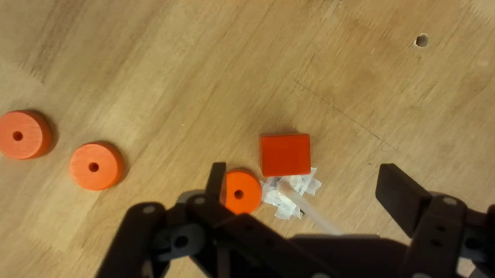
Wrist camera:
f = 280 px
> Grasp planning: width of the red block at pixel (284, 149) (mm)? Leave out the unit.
34
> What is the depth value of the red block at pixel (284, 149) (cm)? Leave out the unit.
19.0
